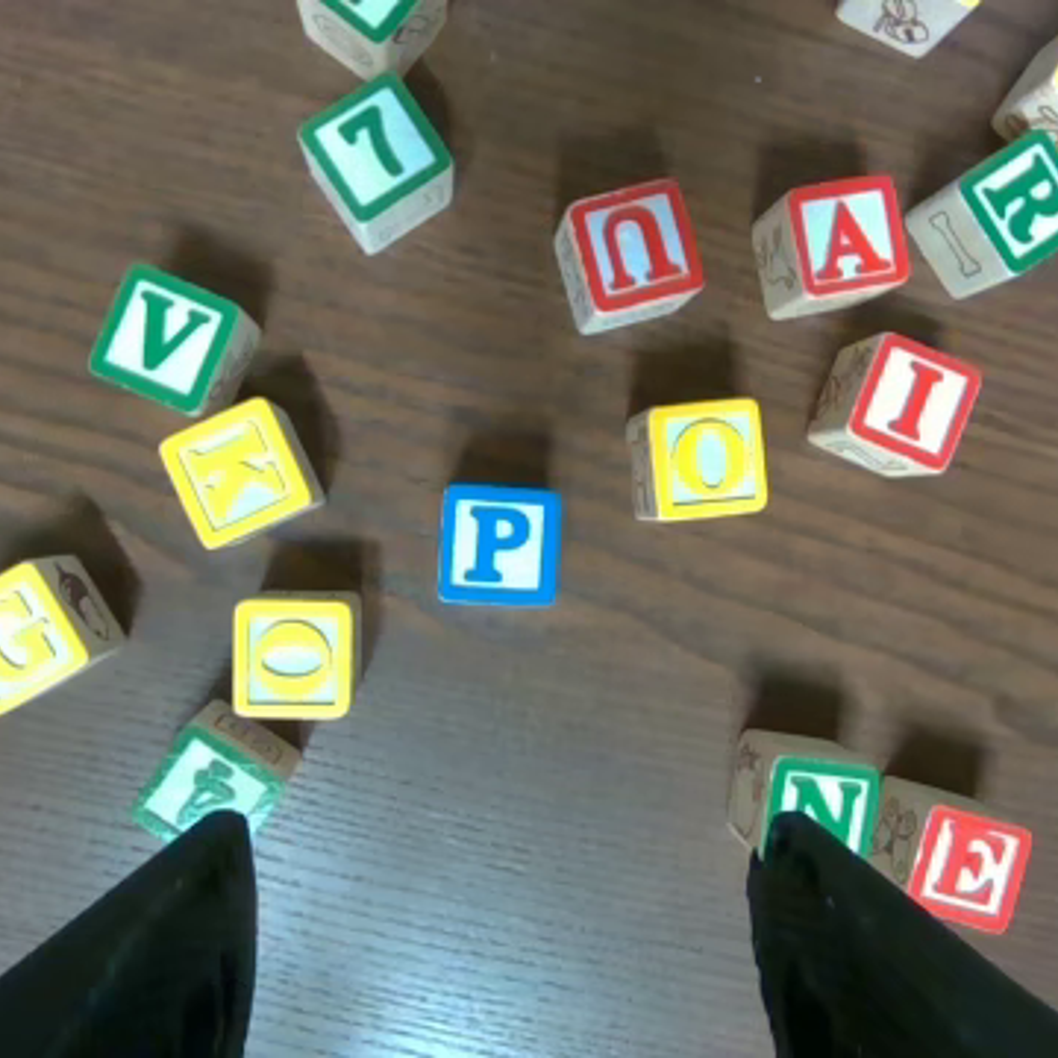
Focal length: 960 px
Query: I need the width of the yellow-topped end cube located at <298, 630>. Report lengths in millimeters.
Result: 30 millimeters.
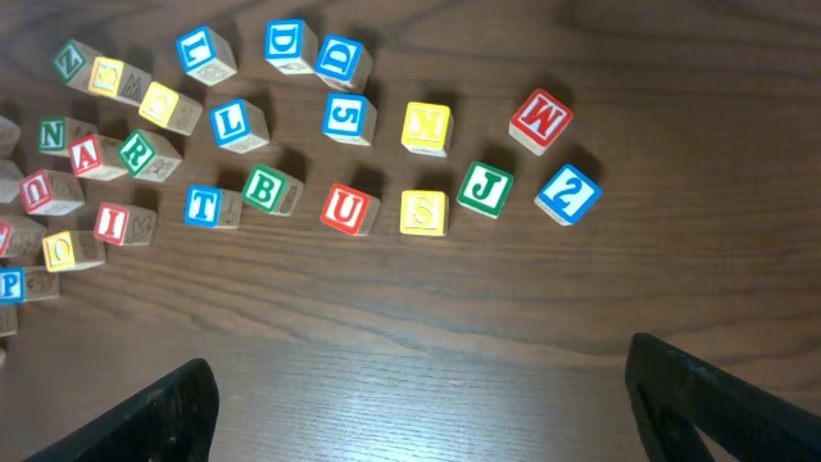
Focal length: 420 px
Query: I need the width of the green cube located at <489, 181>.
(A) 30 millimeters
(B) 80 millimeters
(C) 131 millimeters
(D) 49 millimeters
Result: A
